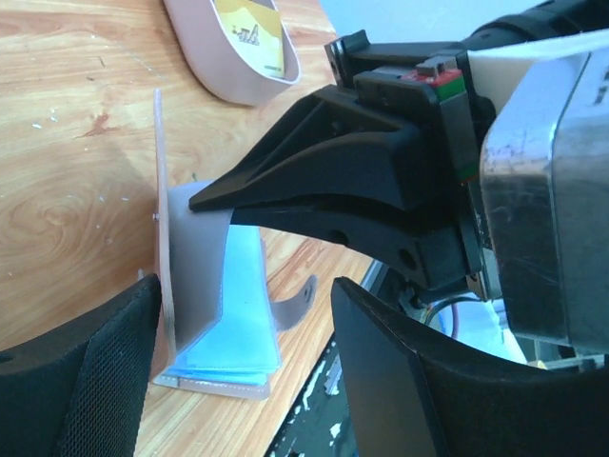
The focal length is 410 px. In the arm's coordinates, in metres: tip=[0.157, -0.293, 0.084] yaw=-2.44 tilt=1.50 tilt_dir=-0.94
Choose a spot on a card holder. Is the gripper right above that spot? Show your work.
Card holder: at (218, 357)
Where the gripper would land: (249, 283)
Offset right in the picture ≈ 0.040 m (measured parallel to the ground, though from here the point appears left of the landing spot)
Offset up in the picture ≈ -0.004 m
Picture right, in the arm's axes = (cos(yaw), sin(yaw)) = (cos(-2.44), sin(-2.44)) = (-0.764, -0.645)
Picture up, in the arm's axes = (-sin(yaw), cos(yaw)) = (0.645, -0.764)
Move = offset right × picture right + offset up × picture up = 0.040 × (-0.764, -0.645) + (-0.004) × (0.645, -0.764) = (-0.033, -0.023) m
Goal = tip + move = (0.157, -0.293) + (-0.033, -0.023) = (0.124, -0.316) m
Length of the move = √((-0.033)² + (-0.023)²) = 0.040 m
Lined up (within 0.02 m)? 0.040 ≥ 0.02, so no
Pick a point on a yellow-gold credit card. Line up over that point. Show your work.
Yellow-gold credit card: at (251, 21)
Where the gripper would land: (249, 283)
Offset right in the picture ≈ 0.022 m
Offset up in the picture ≈ 0.245 m
Picture right, in the arm's axes = (cos(yaw), sin(yaw)) = (cos(-2.44), sin(-2.44)) = (-0.764, -0.645)
Picture up, in the arm's axes = (-sin(yaw), cos(yaw)) = (0.645, -0.764)
Move = offset right × picture right + offset up × picture up = 0.022 × (-0.764, -0.645) + 0.245 × (0.645, -0.764) = (0.141, -0.201) m
Goal = tip + move = (0.157, -0.293) + (0.141, -0.201) = (0.298, -0.494) m
Length of the move = √(0.141² + (-0.201)²) = 0.246 m
Lined up before moving (within 0.02 m)? 0.246 ≥ 0.02, so no
